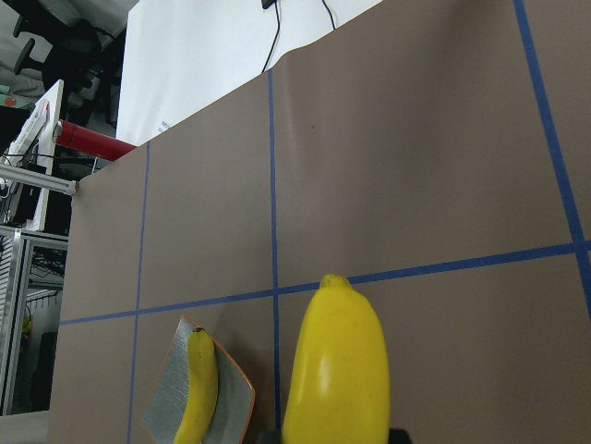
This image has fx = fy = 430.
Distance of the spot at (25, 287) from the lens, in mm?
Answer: The spot at (25, 287) sits about 1641 mm away.
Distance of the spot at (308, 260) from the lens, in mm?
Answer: The spot at (308, 260) sits about 625 mm away.
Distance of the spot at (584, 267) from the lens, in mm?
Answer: The spot at (584, 267) sits about 402 mm away.
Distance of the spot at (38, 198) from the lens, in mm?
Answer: The spot at (38, 198) sits about 1801 mm away.
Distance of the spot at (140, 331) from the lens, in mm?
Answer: The spot at (140, 331) sits about 884 mm away.
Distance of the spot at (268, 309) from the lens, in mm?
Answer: The spot at (268, 309) sits about 659 mm away.
